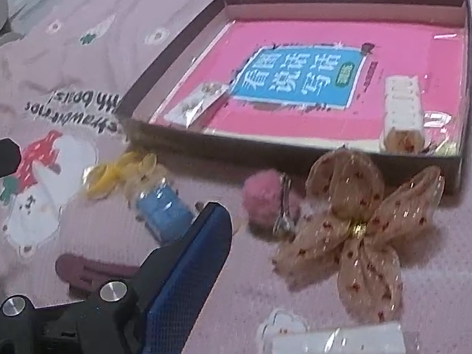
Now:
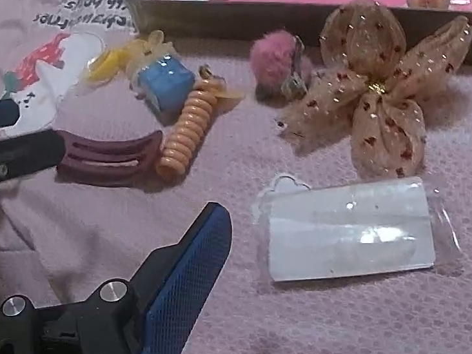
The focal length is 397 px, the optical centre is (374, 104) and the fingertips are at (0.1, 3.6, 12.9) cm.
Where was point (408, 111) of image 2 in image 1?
[386, 258]
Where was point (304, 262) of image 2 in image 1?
out of view
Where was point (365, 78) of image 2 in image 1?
[348, 222]
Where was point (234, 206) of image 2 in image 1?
[240, 336]
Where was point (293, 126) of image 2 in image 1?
[286, 266]
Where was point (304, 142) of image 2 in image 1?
[296, 279]
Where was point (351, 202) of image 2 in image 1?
[340, 342]
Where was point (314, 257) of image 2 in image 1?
out of view
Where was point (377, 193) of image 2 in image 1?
[362, 334]
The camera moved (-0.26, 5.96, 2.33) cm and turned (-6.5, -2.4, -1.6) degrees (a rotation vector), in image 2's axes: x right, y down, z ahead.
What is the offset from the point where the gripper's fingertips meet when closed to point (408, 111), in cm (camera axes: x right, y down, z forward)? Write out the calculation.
In image 1: (386, 258)
Lens distortion: too large to triangulate
Depth: about 20.1 cm
Right of the camera = (x - centre x) * depth / focal length = (408 - 374) * 20.1 / 397 = 1.7 cm
Down from the camera = (y - centre y) * depth / focal length = (111 - 104) * 20.1 / 397 = 0.4 cm
From the fingertips = (right, down, depth) - fingertips = (1.7, 0.4, 20.1) - (0.1, 3.6, 12.9) = (1.6, -3.2, 7.2) cm
Between the fingers? no
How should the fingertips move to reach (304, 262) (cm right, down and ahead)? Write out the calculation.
In image 1: out of view, so can't triangulate
Depth: about 15.5 cm
Right of the camera: about -2.9 cm
Down from the camera: about 6.6 cm
From the fingertips = (right, down, depth) - fingertips = (-2.9, 6.6, 15.5) - (0.1, 3.6, 12.9) = (-3.0, 3.0, 2.6) cm
Between the fingers? no
